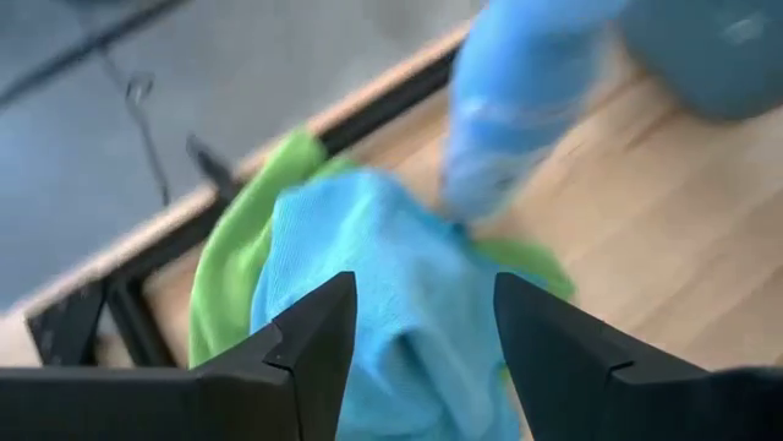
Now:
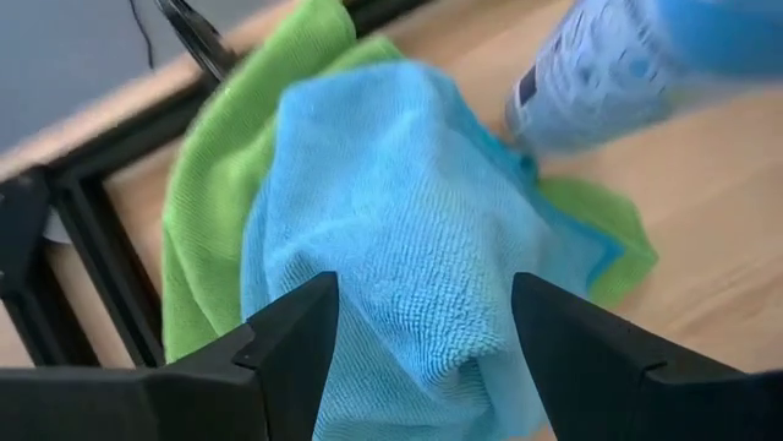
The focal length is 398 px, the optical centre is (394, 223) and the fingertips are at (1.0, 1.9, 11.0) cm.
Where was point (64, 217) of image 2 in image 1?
[114, 313]
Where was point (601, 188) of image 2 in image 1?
[524, 241]
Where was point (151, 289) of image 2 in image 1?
[177, 365]
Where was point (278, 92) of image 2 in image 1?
[273, 201]
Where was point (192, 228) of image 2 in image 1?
[213, 304]
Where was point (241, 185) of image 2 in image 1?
[248, 270]
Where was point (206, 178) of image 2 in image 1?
[222, 268]
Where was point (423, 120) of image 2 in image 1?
[370, 204]
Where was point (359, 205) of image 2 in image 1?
[331, 266]
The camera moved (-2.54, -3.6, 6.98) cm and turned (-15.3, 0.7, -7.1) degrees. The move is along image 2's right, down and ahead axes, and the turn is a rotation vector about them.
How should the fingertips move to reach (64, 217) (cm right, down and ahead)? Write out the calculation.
Match in image 1: (114, 313)
Lens distortion: small
Corrected for the turn = (114, 313) rotated by (15.3, -0.7, 7.1) degrees = (108, 171)
Shift in y = 171 - 217 = -46 px
Pixels from centre = 171 - 223 = -52 px
Depth = (focal length * move down - pixels from centre * move ahead) / shift = (398 * (-3.6) - (-52) * 6.98) / (-46) = (-1432.8 - (-362.96)) / (-46) = -1069.84 / (-46) = 23.3 cm
Right of the camera ~ -19.6 cm
Down from the camera ~ -0.4 cm
From the fingertips = (right, down, depth) - fingertips = (-19.6, -0.4, 23.3) - (1.0, 1.9, 11.0) = (-20.6, -2.3, 12.3) cm
Between the fingers? no
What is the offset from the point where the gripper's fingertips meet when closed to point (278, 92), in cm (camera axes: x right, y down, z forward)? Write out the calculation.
Match in image 1: (273, 201)
Lens distortion: small
Corrected for the turn = (273, 201) rotated by (15.3, -0.7, 7.1) degrees = (271, 74)
Shift in y = 74 - 92 = -18 px
Pixels from centre = 74 - 223 = -149 px
Depth = (focal length * move down - pixels from centre * move ahead) / shift = (398 * (-3.6) - (-149) * 6.98) / (-18) = (-1432.8 - (-1040.02)) / (-18) = -392.78 / (-18) = 21.8 cm
Right of the camera = (x - centre x) * depth / focal length = (278 - 394) * 21.8 / 398 = -6.4 cm
Down from the camera = (y - centre y) * depth / focal length = (92 - 223) * 21.8 / 398 = -7.2 cm
From the fingertips = (right, down, depth) - fingertips = (-6.4, -7.2, 21.8) - (1.0, 1.9, 11.0) = (-7.4, -9.1, 10.8) cm
Between the fingers? no
